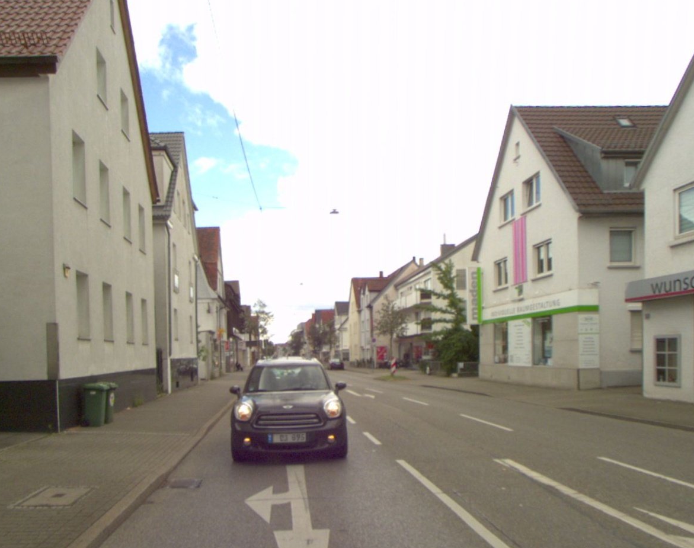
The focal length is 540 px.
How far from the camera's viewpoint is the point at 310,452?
869 cm

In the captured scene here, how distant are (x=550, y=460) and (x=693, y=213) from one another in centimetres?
1141

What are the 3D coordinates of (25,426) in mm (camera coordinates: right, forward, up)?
(-6304, 9638, -2939)

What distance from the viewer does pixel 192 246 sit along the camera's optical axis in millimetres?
29248

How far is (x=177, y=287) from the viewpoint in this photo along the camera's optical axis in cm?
2418

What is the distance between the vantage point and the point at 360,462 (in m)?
7.85

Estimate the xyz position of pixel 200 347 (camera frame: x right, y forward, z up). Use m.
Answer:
(-8.43, 29.69, -4.22)

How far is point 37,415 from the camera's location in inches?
383

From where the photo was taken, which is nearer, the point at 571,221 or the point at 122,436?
the point at 122,436

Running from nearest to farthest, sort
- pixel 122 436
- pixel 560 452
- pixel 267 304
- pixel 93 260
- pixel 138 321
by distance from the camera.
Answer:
1. pixel 560 452
2. pixel 122 436
3. pixel 93 260
4. pixel 138 321
5. pixel 267 304

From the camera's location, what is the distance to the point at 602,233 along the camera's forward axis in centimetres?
2154

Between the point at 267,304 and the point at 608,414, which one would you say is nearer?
the point at 608,414

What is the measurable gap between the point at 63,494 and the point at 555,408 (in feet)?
44.9

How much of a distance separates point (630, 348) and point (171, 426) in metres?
17.3

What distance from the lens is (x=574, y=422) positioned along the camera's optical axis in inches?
494

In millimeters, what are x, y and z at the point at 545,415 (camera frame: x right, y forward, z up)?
(4994, 13863, -3672)

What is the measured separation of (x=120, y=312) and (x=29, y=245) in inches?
180

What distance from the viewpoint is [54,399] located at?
32.2 ft

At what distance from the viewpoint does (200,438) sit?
34.4 feet

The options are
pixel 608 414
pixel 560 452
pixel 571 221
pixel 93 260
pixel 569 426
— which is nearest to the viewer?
pixel 560 452

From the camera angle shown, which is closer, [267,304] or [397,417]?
[397,417]

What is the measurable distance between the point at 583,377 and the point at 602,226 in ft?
18.6

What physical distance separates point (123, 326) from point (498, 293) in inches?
772
